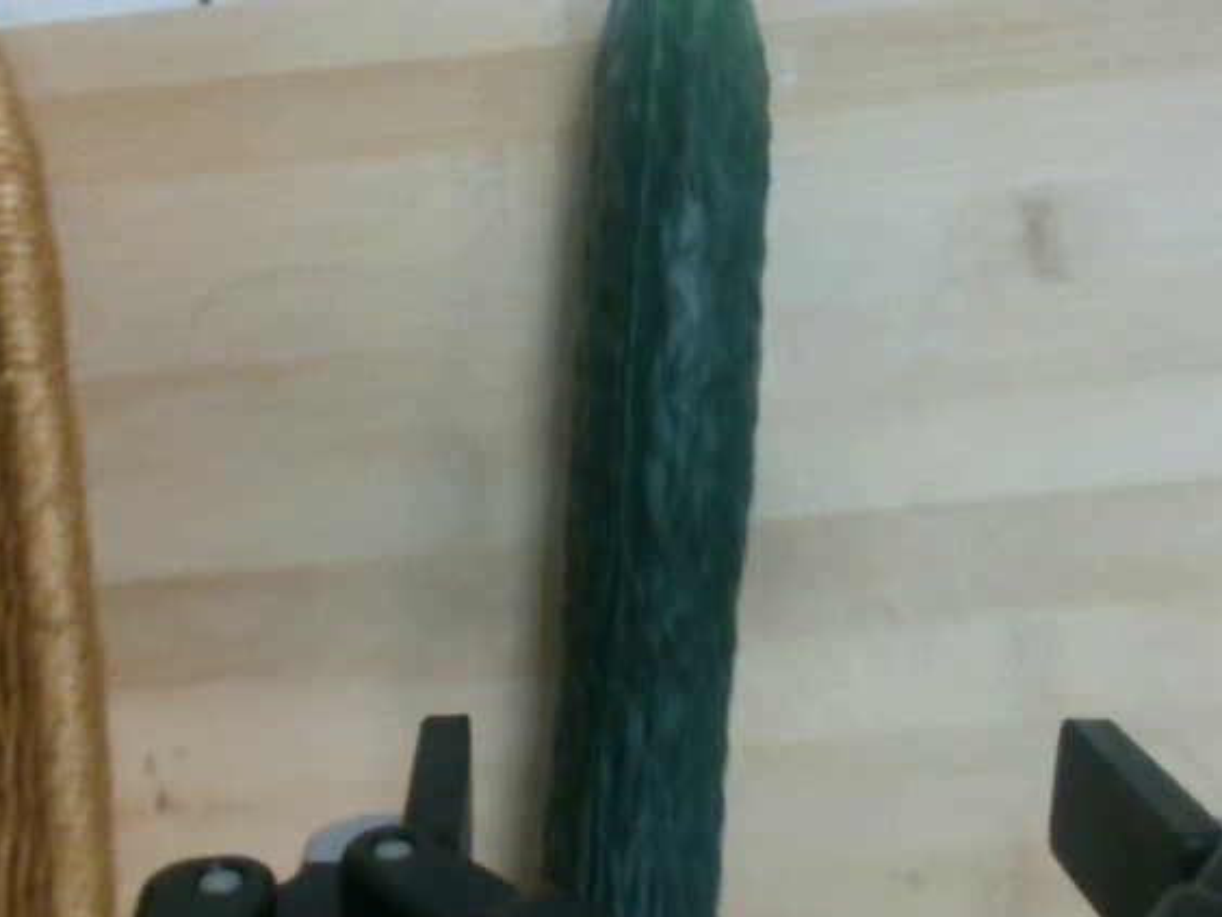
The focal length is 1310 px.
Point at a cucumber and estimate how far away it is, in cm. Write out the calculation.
Location: (664, 417)
Endpoints: (571, 471), (750, 482)
Apparent size = sqrt((750 - 571)^2 + (482 - 471)^2) = 179 px
Physical size: about 3.7 cm
Distance from the camera = focal length * physical size / apparent size = 1310 * 3.7 / 179 = 27.1 cm
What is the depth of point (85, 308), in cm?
30.7
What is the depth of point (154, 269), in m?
0.308
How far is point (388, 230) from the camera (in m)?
0.308
